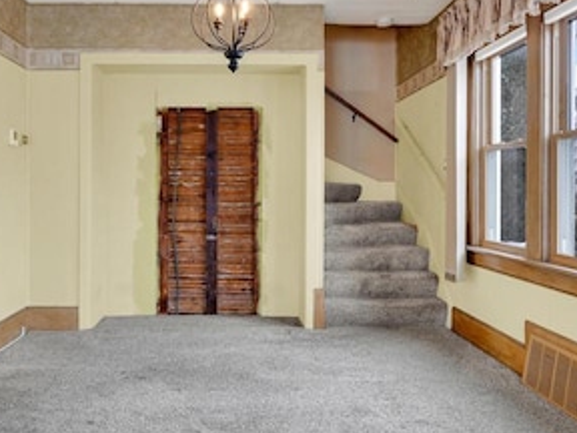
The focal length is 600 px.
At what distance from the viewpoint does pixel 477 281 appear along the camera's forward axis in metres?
4.49

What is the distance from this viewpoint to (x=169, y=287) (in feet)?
17.0

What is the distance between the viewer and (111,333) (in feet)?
14.9

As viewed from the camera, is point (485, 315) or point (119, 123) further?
point (119, 123)

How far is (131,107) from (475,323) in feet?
10.8

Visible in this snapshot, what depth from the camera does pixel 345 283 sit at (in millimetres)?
5018

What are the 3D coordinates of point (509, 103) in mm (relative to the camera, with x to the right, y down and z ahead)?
(1534, -803, 4340)

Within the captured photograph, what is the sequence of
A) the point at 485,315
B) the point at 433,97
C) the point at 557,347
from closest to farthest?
1. the point at 557,347
2. the point at 485,315
3. the point at 433,97

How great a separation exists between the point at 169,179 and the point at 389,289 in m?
2.08

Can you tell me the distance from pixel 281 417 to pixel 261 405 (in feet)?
0.61

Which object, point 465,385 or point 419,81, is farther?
point 419,81

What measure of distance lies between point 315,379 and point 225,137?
2.38m

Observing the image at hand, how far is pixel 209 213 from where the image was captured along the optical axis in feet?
16.9

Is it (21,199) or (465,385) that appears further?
(21,199)

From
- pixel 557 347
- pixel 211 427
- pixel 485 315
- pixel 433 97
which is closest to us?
pixel 211 427

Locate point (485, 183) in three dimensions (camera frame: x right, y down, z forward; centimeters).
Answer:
(145, -26, 464)

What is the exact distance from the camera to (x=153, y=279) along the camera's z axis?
206 inches

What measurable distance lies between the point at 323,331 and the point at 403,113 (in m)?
2.31

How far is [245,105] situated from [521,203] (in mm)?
2371

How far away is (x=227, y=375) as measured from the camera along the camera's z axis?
142 inches

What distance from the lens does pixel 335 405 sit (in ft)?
10.5

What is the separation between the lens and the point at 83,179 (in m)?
4.54

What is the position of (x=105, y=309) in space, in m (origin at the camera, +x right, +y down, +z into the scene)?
(-1.63, 0.82, 5.16)
